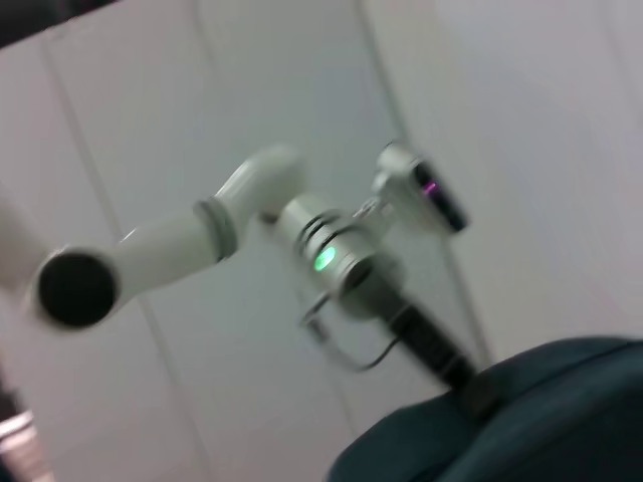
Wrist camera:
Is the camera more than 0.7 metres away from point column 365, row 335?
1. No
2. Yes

2. Yes

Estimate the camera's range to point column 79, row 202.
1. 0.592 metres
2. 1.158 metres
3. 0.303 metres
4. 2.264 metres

2. 1.158 metres

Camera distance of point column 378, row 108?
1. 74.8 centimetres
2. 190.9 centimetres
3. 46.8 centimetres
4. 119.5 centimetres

4. 119.5 centimetres

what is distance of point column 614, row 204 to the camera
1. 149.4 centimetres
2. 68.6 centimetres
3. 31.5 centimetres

2. 68.6 centimetres

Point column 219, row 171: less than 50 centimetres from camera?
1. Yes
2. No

2. No

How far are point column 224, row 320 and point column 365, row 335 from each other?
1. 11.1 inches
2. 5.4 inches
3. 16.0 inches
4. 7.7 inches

1. 11.1 inches

